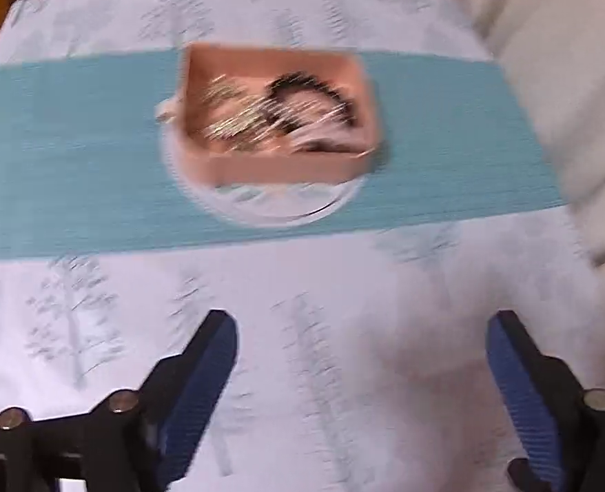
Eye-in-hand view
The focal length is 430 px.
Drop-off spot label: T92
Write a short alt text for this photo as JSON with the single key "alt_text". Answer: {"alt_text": "A gripper's two jaws reach toward a small tray of assorted items on a cloth-covered table."}
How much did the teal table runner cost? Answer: I can't tell from the photo what the runner cost.
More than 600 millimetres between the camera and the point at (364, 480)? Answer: No
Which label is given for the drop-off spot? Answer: The drop-off spot is labelled T92.
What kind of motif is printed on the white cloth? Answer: Trees
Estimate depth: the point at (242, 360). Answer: Judging by eye, the point at (242, 360) is 332 millimetres from the camera.
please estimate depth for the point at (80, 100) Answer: The range from the camera to the point at (80, 100) is 392 millimetres.
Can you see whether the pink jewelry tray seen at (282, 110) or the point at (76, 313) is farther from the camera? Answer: Between the pink jewelry tray seen at (282, 110) and the point at (76, 313), the more distant from the lens is the pink jewelry tray seen at (282, 110).
